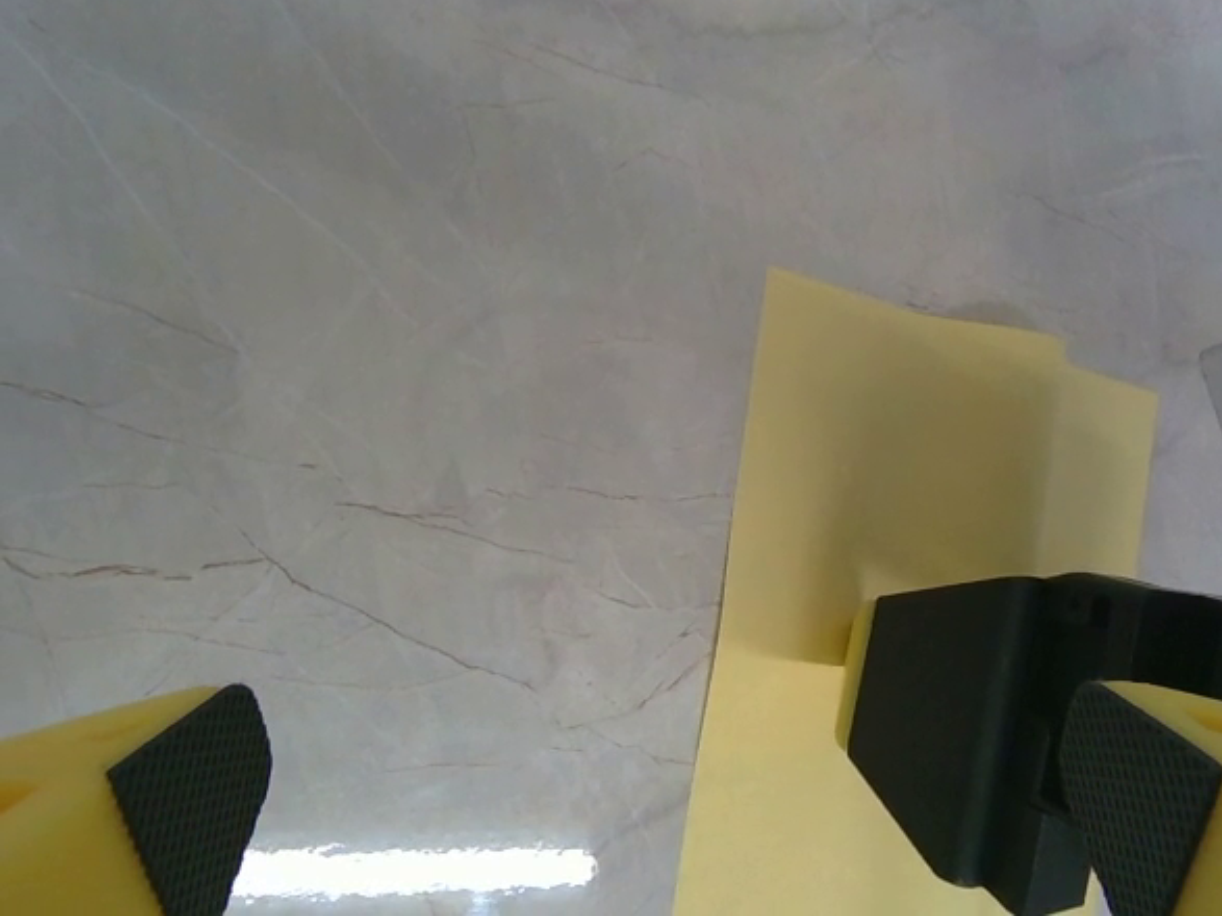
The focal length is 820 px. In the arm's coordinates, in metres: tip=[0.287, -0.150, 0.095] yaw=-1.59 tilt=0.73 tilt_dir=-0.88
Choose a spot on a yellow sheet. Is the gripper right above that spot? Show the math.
Yellow sheet: at (927, 452)
Going straight down, the gripper lands at: (432, 599)
Gap right in the picture: about 0.141 m
Gap up in the picture: about 0.024 m
Picture right, in the arm's axes = (cos(yaw), sin(yaw)) = (cos(-1.59), sin(-1.59)) = (-0.019, -1.000)
Picture up, in the arm's axes = (-sin(yaw), cos(yaw)) = (1.000, -0.019)
Move = gap right * picture right + gap up * picture up = 0.141 * (-0.019, -1.000) + 0.024 * (1.000, -0.019) = (0.021, -0.141) m
Goal = tip + move = (0.287, -0.150) + (0.021, -0.141) = (0.308, -0.291) m
Distance to move = sqrt(0.021^2 + (-0.141)^2) = 0.143 m
Lined up (within 0.02 m)? 0.143 >= 0.02, so no
